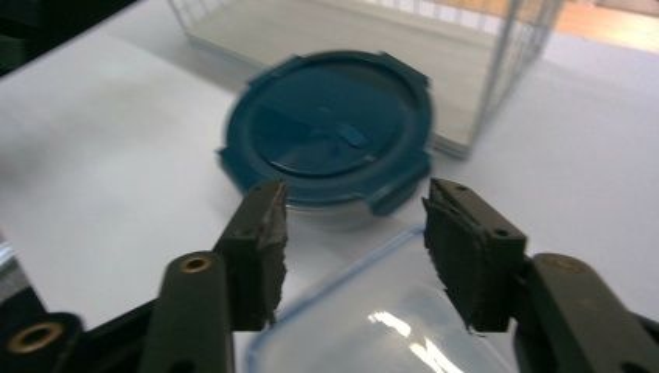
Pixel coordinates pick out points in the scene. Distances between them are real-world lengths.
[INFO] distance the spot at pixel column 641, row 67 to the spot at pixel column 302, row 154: 13.0 in
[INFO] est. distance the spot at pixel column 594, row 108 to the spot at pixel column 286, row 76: 10.4 in
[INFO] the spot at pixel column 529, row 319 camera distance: 2.7 in
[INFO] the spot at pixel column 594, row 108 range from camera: 11.4 in
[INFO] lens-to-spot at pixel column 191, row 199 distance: 11.8 in
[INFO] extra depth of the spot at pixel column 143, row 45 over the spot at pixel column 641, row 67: 5.9 in
